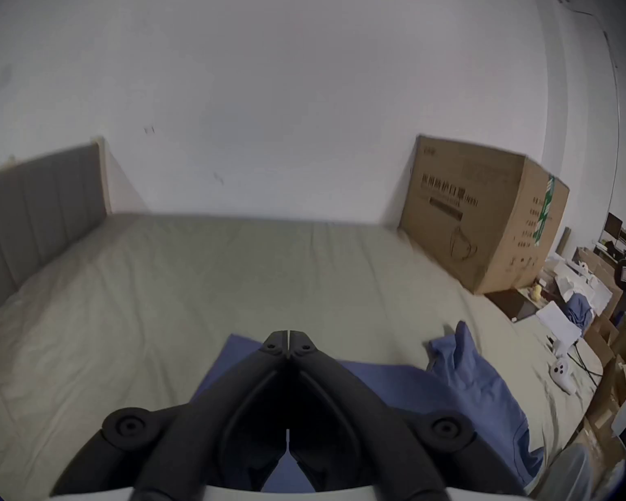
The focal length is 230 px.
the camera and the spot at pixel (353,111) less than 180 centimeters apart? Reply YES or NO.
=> YES
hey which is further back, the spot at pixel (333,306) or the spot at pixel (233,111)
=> The spot at pixel (233,111)
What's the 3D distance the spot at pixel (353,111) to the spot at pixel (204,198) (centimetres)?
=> 78.1 centimeters
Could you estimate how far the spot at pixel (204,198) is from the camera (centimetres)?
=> 95.3 centimeters
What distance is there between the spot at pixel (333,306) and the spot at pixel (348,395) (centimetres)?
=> 50.9 centimeters
